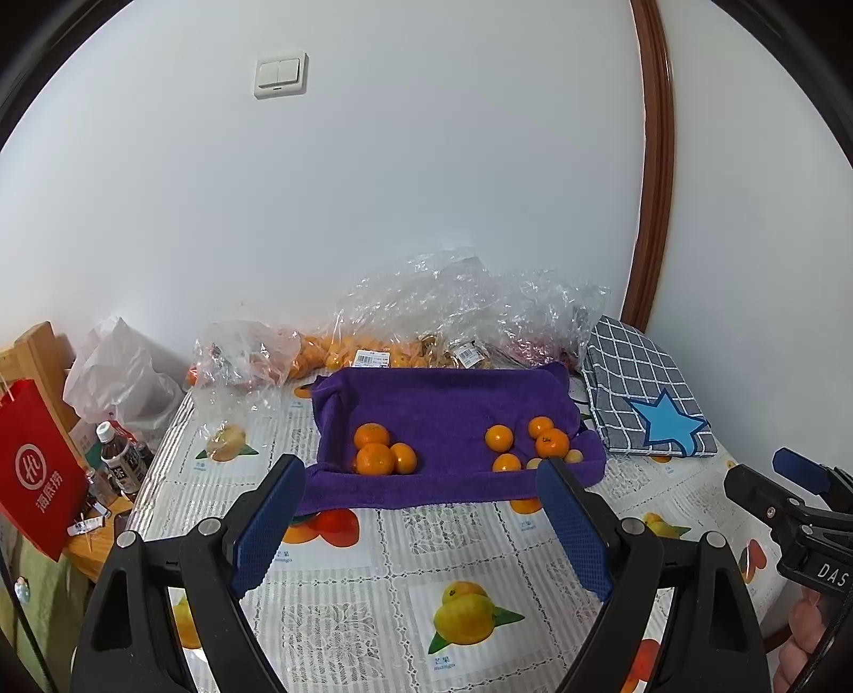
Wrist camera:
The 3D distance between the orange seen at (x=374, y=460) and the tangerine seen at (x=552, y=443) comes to eight inches.
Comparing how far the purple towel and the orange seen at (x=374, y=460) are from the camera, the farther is the purple towel.
